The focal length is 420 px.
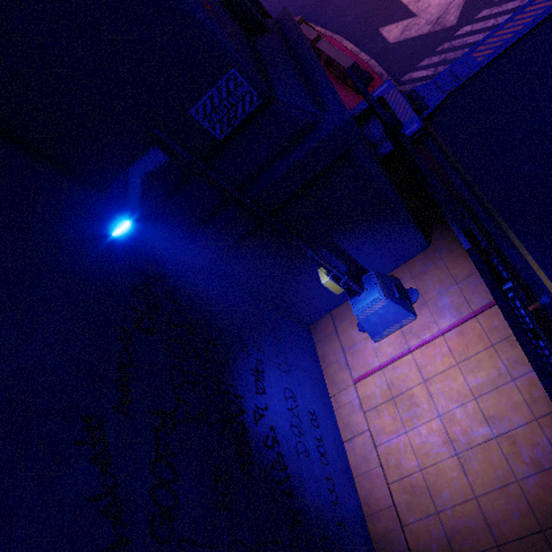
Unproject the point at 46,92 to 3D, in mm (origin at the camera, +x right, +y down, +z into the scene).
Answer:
(-2889, -2318, 5937)

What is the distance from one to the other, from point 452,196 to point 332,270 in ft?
10.8

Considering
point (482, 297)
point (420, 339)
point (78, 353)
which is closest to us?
point (78, 353)

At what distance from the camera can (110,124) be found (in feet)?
20.8

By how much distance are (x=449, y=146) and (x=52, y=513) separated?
10.0 meters

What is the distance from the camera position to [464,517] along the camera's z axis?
6181mm

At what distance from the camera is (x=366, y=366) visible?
8.57m

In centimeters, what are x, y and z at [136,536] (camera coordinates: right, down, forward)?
(-137, 261, 421)

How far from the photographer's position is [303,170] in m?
6.54

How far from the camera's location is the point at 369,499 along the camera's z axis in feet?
24.0

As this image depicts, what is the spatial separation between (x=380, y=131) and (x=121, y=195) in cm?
917

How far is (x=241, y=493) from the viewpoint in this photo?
552cm

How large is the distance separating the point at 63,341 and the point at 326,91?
5.01 metres

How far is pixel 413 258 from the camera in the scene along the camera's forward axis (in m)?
8.95

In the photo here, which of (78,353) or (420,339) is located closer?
(78,353)

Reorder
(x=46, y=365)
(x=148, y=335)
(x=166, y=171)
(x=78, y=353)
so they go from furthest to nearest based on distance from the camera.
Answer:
(x=166, y=171)
(x=148, y=335)
(x=78, y=353)
(x=46, y=365)

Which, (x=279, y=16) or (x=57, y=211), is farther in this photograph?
(x=279, y=16)

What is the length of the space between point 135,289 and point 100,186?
1859 millimetres

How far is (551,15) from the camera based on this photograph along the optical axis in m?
9.47

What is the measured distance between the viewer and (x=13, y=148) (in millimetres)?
6220

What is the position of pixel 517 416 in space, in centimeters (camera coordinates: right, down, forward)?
(390, 228, 628)

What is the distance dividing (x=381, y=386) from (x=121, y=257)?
527 cm

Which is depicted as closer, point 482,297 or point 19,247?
point 19,247
